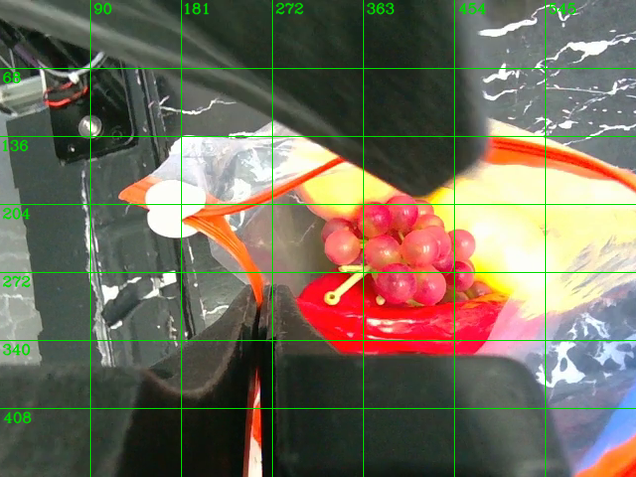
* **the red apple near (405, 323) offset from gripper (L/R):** Right by 6 cm
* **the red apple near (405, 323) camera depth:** 19 cm
